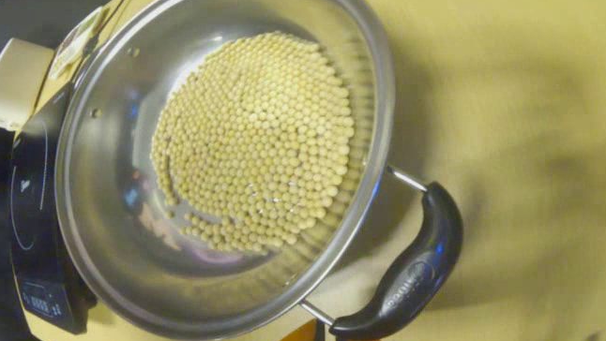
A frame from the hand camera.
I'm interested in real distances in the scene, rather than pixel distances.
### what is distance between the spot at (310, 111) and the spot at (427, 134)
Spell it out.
Three inches

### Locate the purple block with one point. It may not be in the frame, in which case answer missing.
missing

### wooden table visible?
Yes

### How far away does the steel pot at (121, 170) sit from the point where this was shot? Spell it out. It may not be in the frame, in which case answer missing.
Ten inches

